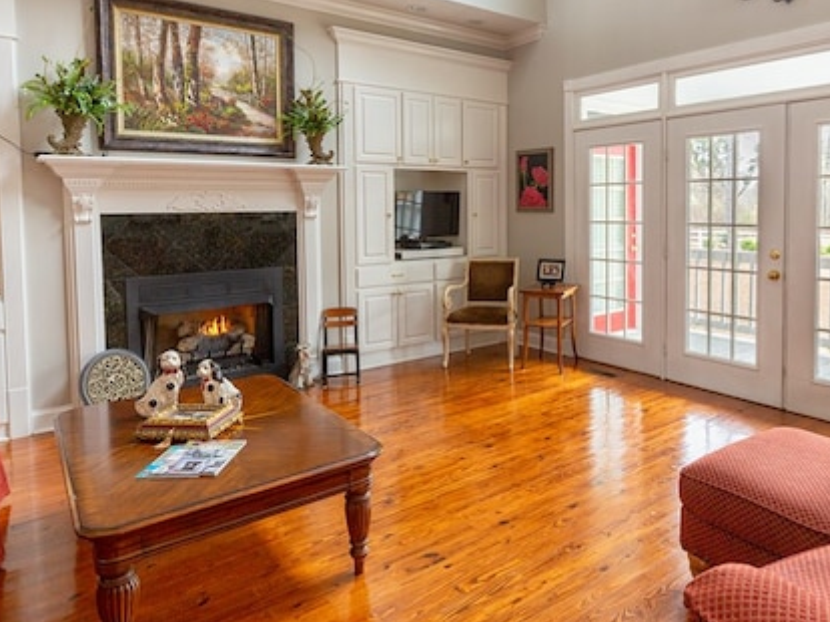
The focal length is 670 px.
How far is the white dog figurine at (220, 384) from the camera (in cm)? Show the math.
Endpoints: (210, 358), (210, 405)
Actual span ≈ 18.5 cm
Span in pixels = 405 - 358 = 47 px
Distance from the camera = focal length · actual span / span in pixels = 670 · 18.5 / 47 = 263.7 cm
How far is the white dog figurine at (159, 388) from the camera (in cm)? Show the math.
Endpoints: (179, 352), (144, 418)
Actual span ≈ 28.9 cm
Span in pixels = √((179 - 144)² + (418 - 352)²) = 75 px
Distance from the camera = focal length · actual span / span in pixels = 670 · 28.9 / 75 = 258.2 cm
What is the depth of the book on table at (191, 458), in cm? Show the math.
Endpoints: (136, 476), (246, 441)
Actual span ≈ 39.0 cm
Span in pixels = √((246 - 136)² + (476 - 441)²) = 115 px
Distance from the camera = focal length · actual span / span in pixels = 670 · 39.0 / 115 = 227.2 cm
